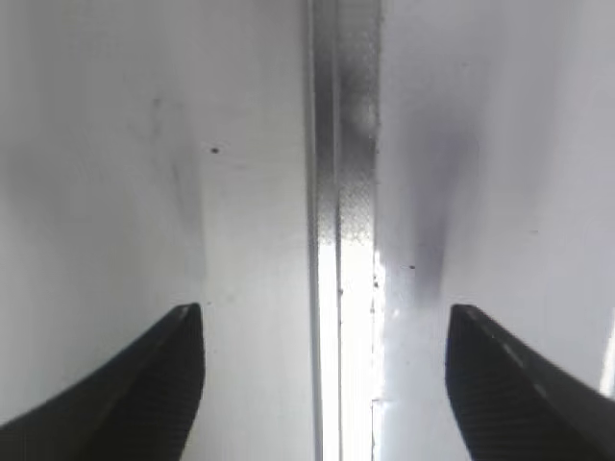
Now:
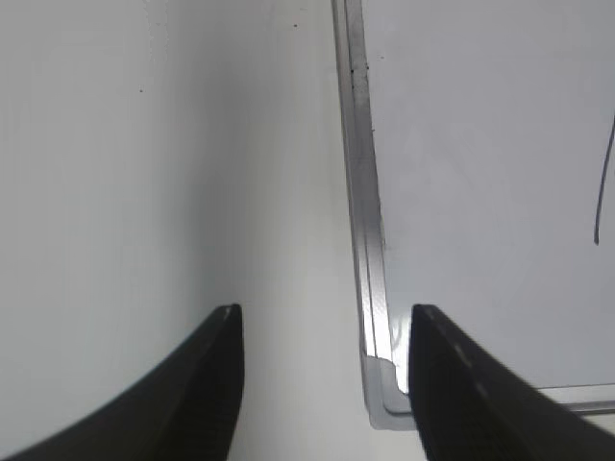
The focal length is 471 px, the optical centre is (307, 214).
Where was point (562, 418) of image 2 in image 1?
on the gripper
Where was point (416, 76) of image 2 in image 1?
[485, 287]
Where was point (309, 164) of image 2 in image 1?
[244, 428]
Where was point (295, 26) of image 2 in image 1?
[213, 151]
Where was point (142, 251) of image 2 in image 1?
out of view
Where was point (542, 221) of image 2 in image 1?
out of view
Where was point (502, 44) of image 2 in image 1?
out of view
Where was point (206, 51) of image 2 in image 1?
out of view
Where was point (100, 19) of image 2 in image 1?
out of view
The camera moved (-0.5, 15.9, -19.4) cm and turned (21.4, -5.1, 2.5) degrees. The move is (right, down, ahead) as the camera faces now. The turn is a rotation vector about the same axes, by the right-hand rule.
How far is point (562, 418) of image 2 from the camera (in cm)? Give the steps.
In image 1: it moves with the camera, so can't triangulate
Estimated depth ≈ 7.0 cm
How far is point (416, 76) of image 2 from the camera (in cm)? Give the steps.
In image 1: (485, 287)
Lens distortion: small
Corrected for the turn = (485, 287) rotated by (-21.4, 5.1, -2.5) degrees = (573, 485)
Parallax in y = 485 − 76 = 409 px
Pixels from centre = 485 − 214 = 271 px
Depth = (focal length × move down − pixels from centre × move ahead) ÷ parallax = (471 × 15.9 − 271 × (-19.4)) ÷ 409 = (7488.9 − (-5257.4)) ÷ 409 = 12746.3 ÷ 409 = 31.2 cm
